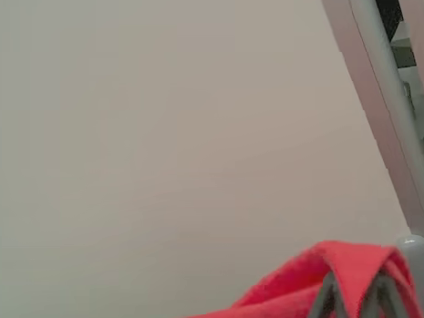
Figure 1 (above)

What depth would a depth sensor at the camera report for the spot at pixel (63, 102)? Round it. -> 0.47 m
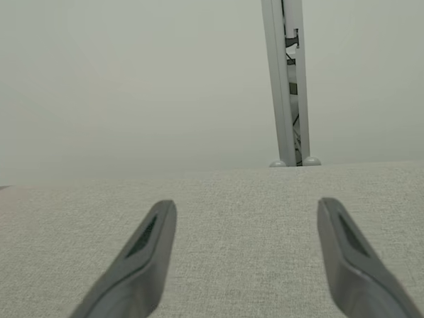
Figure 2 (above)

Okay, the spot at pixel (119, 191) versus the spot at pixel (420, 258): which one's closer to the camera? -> the spot at pixel (420, 258)
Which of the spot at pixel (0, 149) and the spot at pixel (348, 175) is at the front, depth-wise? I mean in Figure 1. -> the spot at pixel (348, 175)
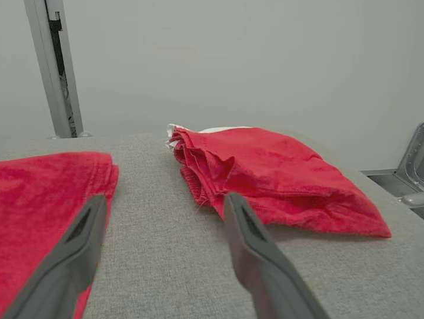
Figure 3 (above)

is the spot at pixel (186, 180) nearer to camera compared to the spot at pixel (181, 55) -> yes
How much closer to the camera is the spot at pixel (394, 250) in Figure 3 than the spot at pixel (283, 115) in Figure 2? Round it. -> 0.45 m
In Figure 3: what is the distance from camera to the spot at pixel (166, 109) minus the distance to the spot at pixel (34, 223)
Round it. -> 0.50 m
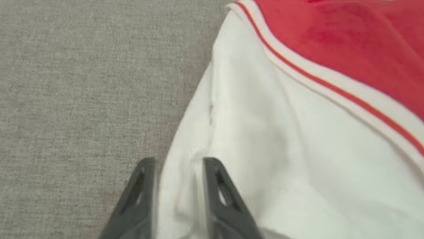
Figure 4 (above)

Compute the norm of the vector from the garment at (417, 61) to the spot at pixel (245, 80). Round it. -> 0.08 m
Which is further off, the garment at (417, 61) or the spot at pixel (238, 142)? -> the garment at (417, 61)
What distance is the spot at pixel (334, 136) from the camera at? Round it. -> 0.13 m
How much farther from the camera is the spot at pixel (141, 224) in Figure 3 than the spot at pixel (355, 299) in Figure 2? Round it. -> 0.16 m
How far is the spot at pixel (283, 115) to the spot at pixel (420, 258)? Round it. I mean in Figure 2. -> 0.49 m
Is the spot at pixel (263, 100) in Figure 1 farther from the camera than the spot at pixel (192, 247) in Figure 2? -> yes
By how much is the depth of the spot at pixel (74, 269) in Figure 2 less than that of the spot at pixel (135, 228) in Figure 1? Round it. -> 0.20 m
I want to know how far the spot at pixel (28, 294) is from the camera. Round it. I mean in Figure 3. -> 0.06 m
